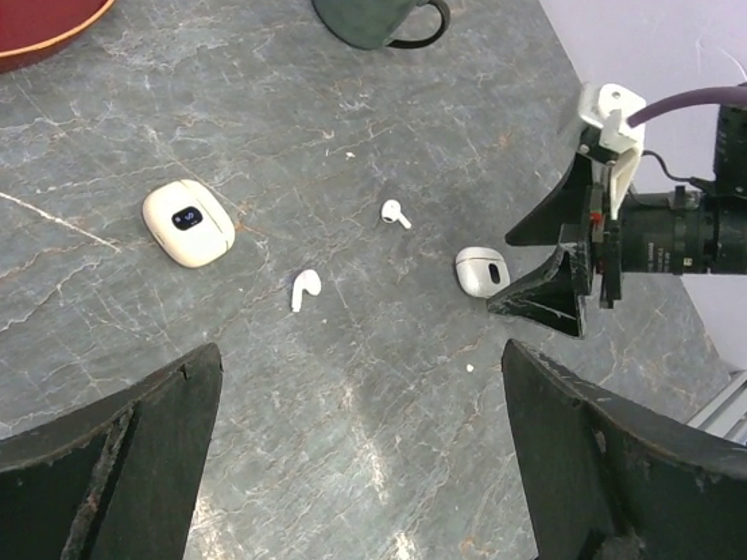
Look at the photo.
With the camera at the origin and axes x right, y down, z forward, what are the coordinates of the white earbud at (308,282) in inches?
-1.6, -0.1, 14.3
